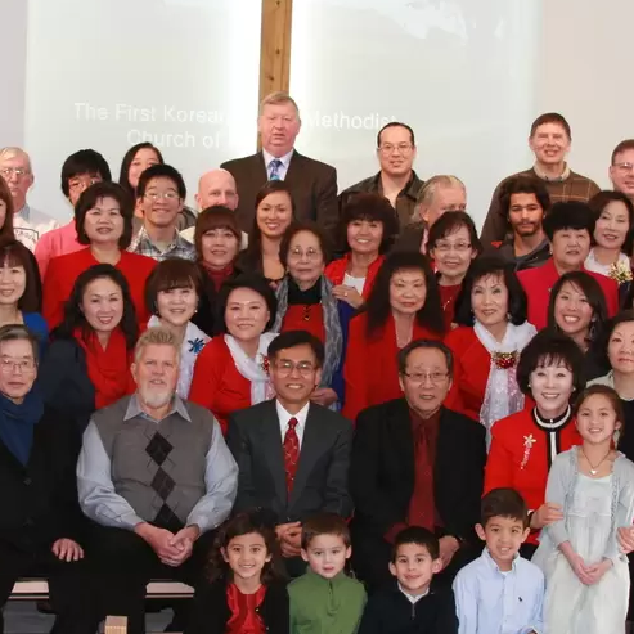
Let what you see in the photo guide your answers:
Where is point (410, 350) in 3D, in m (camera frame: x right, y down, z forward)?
(0.30, 0.11, 4.87)

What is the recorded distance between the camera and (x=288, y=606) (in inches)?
176

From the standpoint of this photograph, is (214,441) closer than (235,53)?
Yes

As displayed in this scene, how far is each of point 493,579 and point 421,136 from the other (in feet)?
12.7

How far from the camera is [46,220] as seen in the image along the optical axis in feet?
20.6

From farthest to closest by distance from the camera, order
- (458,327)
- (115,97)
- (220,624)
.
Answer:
(115,97) > (458,327) > (220,624)

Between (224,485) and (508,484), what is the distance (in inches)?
34.8

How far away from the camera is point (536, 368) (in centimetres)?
474

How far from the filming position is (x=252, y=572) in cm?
444

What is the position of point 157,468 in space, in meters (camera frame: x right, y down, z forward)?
(-0.50, 0.47, 4.73)

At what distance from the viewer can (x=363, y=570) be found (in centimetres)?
477

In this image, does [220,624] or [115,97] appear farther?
[115,97]

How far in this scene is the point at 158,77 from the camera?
25.9ft

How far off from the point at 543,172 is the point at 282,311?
1.53 metres

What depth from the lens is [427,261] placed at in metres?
5.18

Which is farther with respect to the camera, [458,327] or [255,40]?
[255,40]

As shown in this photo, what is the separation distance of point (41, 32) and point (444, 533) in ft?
13.6

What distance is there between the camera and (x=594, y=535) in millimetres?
4562

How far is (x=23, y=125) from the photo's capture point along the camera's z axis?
25.6 feet

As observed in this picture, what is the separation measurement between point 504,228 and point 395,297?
102 cm

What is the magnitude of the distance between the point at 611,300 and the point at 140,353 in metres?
1.68

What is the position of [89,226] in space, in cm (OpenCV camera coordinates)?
(-79, -31, 526)

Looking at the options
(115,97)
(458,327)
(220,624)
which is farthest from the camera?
(115,97)
